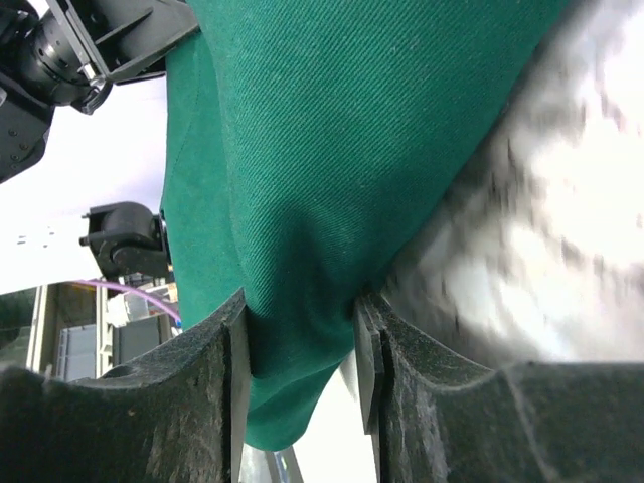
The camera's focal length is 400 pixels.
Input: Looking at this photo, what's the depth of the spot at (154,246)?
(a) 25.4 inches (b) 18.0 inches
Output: b
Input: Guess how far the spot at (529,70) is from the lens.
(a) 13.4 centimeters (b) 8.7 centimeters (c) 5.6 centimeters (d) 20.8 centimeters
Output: b
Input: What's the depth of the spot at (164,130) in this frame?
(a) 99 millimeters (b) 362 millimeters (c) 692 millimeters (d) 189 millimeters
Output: c
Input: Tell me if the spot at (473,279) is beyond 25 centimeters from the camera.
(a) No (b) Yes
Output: a
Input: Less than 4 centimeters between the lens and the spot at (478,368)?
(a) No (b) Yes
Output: a
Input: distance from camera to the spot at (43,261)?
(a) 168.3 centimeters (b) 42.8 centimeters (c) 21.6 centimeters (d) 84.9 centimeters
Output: b
